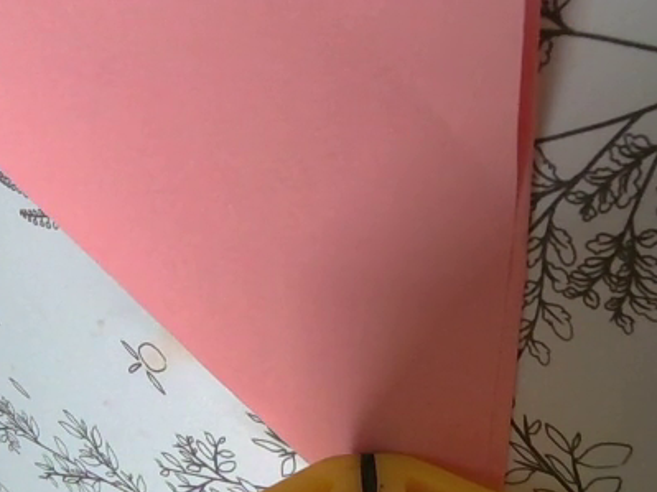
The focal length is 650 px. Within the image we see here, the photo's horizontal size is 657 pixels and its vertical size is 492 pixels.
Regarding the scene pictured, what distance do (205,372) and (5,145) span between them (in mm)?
48

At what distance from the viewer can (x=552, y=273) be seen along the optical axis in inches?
2.72

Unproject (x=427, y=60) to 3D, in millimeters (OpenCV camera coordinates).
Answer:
(10, -19, 65)

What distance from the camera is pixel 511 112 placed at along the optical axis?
0.06 m

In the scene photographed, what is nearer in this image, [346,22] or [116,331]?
[346,22]

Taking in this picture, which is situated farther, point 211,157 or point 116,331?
point 116,331

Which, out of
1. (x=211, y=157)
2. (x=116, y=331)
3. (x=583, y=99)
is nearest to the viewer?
(x=583, y=99)

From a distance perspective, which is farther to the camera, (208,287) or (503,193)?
(208,287)

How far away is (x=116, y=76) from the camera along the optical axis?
0.09 metres

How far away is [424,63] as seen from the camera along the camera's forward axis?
0.07 meters

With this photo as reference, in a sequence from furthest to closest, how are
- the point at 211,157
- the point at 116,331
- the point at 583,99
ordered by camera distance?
1. the point at 116,331
2. the point at 211,157
3. the point at 583,99

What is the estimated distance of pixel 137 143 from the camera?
89 millimetres

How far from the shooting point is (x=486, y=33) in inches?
2.44

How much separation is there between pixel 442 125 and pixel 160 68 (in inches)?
1.46

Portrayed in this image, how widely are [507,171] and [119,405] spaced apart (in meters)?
0.09

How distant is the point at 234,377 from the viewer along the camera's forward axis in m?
0.10

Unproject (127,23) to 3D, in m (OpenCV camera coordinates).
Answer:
(-0.025, -0.028, 0.081)

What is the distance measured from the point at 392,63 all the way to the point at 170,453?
0.08 metres

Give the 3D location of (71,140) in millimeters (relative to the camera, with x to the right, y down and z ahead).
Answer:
(-37, -15, 96)

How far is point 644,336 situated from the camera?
67 mm

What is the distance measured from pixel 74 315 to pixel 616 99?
95 millimetres

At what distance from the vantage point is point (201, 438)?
11.1 centimetres

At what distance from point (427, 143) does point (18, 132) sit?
0.07 m
